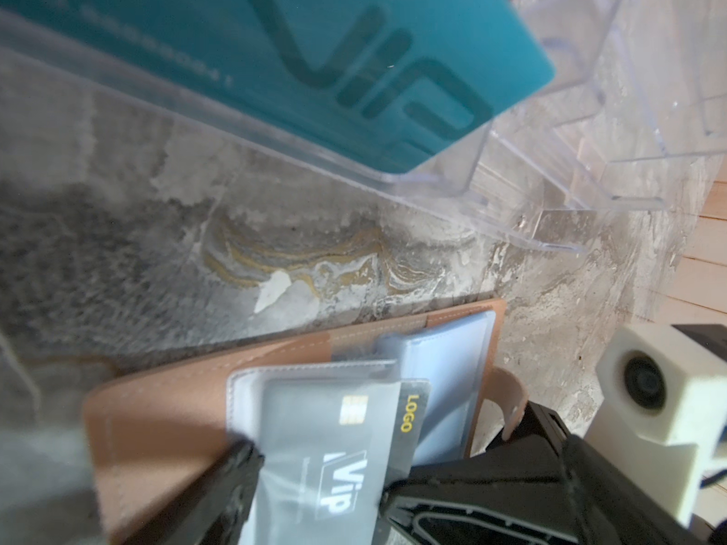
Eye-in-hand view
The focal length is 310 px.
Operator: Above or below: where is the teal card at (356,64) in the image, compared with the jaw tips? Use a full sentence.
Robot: In the image, the teal card at (356,64) is above the jaw tips.
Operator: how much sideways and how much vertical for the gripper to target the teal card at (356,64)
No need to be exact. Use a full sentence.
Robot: The horizontal and vertical correction to target the teal card at (356,64) is 1 cm to the left and 9 cm up.
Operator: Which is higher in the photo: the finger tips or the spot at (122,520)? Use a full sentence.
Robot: The finger tips are higher in the photo.
